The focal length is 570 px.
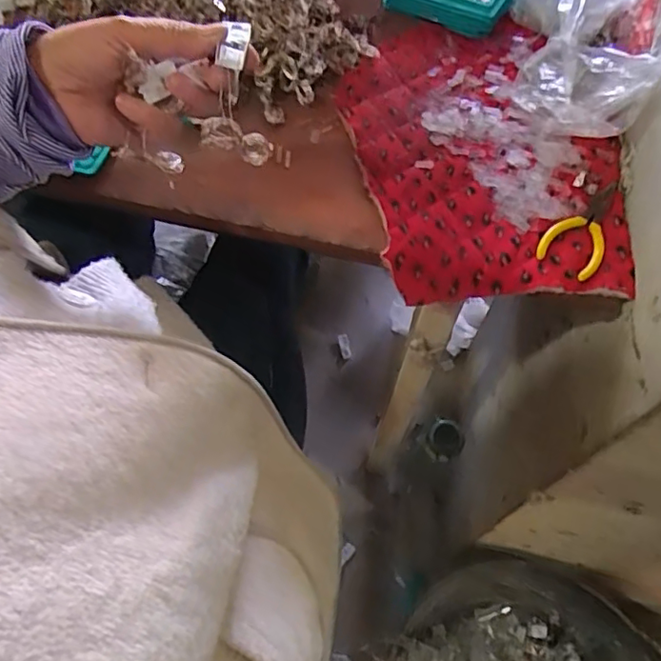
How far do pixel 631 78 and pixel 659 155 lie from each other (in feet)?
0.24

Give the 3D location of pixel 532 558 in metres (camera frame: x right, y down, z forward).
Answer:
(0.304, 0.343, 0.860)

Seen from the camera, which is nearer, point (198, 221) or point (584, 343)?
point (198, 221)

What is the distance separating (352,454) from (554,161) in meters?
0.77

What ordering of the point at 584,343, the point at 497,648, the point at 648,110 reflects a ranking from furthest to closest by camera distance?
the point at 497,648 > the point at 584,343 > the point at 648,110

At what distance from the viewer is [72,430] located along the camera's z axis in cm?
24.7

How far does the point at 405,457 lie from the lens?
1.16m

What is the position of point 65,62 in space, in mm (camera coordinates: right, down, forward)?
(-165, -167, 357)

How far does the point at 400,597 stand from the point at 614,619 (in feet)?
1.17

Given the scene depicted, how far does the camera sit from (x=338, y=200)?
1.767ft

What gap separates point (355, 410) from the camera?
1.23 m

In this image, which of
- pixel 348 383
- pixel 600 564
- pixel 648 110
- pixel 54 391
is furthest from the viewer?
pixel 348 383

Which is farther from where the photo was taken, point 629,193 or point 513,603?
point 513,603

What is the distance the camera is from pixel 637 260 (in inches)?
19.52

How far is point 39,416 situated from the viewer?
240 millimetres

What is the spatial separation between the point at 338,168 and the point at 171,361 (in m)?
0.31

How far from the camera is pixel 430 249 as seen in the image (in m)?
0.50

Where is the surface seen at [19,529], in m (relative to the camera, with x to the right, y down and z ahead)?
(-0.113, 0.072, 0.209)

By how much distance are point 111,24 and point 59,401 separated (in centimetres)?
23.9

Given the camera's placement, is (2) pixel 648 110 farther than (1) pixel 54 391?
Yes

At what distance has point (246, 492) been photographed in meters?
0.38

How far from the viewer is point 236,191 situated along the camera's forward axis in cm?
54.0

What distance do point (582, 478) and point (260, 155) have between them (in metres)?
0.43
